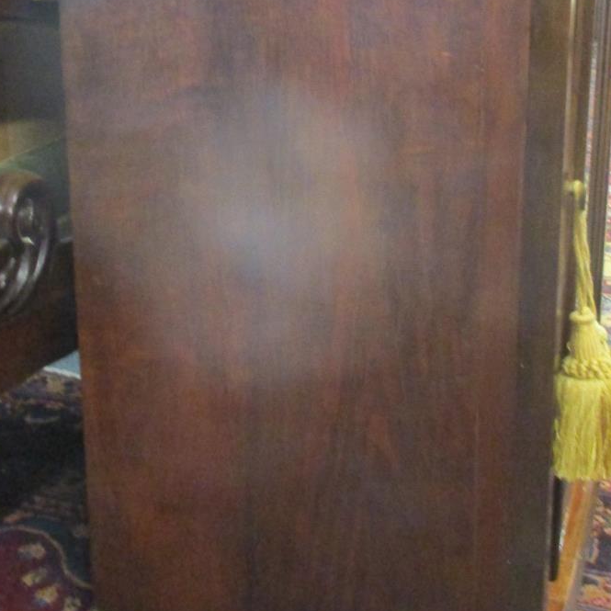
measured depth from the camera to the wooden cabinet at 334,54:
49 inches
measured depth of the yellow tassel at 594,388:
51 inches
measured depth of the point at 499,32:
47 inches
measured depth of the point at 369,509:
52 inches
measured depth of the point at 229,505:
53 inches
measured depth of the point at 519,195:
48 inches
